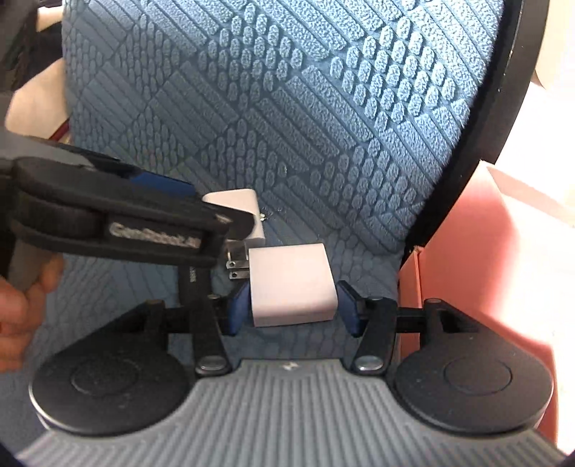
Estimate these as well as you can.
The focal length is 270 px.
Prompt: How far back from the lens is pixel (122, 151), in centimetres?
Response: Approximately 18.7 centimetres.

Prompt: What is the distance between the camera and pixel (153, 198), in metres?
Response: About 0.085 metres from the camera.

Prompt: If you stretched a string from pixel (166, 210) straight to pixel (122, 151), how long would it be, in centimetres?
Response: It comes to 15.3 centimetres.

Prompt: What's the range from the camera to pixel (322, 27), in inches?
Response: About 4.6 inches.

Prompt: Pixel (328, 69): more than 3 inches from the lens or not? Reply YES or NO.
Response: YES

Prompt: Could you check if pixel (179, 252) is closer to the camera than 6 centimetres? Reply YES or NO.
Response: NO

